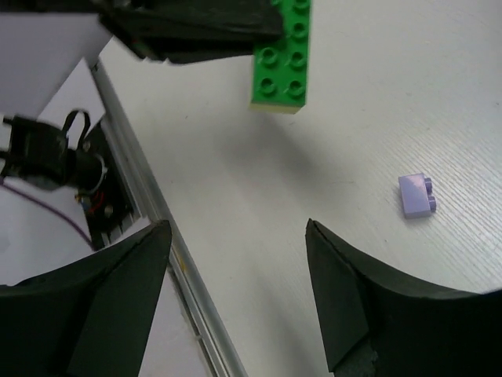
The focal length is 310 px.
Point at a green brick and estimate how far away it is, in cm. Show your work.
Position in the image: (281, 60)
Opposite edges: (254, 53), (307, 57)
Span in pixels = √((307 − 254)² + (57 − 53)²) = 53 px
True span ≈ 2.9 cm
Distance from the camera = focal length × true span ÷ span in pixels = 310 × 2.9 ÷ 53 = 17.0 cm
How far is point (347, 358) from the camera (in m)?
0.090
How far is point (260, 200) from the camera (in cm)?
35.7
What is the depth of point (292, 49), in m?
0.170
